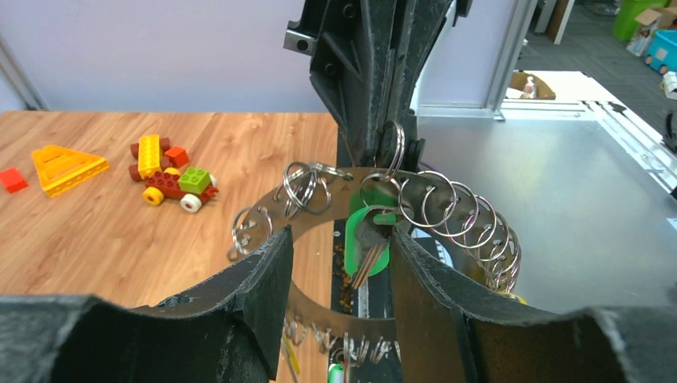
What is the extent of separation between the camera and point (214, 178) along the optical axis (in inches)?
22.28

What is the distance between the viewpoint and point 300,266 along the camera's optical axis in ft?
1.452

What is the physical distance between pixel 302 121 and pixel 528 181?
43.0 centimetres

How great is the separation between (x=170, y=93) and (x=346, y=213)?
76.4 cm

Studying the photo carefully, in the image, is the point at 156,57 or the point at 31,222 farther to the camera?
the point at 156,57

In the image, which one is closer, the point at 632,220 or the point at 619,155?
the point at 632,220

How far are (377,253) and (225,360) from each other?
9.9 centimetres

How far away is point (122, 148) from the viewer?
2.049ft

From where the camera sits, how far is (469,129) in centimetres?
68.5

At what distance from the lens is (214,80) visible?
28.93 inches

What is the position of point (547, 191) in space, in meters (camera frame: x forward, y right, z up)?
(0.550, 0.325, 0.006)

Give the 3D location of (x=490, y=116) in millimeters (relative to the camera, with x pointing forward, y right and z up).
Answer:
(719, 305, 163)

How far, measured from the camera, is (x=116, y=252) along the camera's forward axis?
17.78 inches

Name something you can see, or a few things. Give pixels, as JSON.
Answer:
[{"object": "keyring", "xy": [338, 199]}]

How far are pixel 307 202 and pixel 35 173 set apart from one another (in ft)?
2.176

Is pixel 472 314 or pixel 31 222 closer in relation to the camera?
pixel 472 314

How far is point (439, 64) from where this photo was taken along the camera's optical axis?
69.2 cm

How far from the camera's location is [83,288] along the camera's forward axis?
0.412 metres
